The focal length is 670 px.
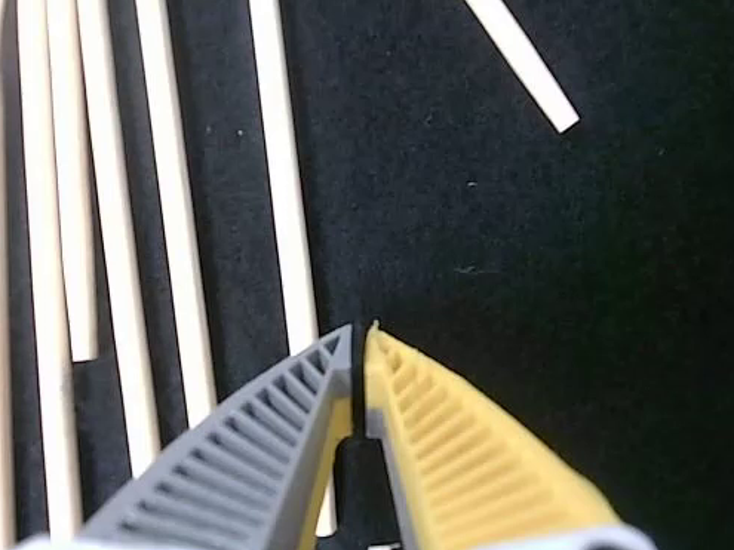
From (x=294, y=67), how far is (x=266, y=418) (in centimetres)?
7.7

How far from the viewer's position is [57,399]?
150 millimetres

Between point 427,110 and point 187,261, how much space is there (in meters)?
0.060

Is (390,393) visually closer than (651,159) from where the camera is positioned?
Yes

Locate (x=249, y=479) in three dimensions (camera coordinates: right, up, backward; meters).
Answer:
(-0.015, -0.027, -0.091)

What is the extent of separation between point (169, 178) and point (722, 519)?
133mm

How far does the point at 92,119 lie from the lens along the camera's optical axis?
0.147m

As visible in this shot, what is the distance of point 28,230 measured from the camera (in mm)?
152

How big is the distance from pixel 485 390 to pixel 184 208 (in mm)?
75

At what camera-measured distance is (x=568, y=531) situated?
0.265ft

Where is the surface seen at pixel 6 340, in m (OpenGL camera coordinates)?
(-0.079, -0.014, -0.153)

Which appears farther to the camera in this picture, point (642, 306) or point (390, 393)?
point (642, 306)

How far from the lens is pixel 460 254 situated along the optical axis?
5.51 inches

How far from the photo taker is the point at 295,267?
0.143m

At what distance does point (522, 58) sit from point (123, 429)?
0.116 m

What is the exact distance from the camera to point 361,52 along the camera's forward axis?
14.2 cm

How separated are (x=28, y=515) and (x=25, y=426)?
19mm

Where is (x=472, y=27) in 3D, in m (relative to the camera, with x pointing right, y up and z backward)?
(0.022, 0.052, -0.139)

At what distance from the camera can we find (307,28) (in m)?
0.143

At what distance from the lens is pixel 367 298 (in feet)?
0.468
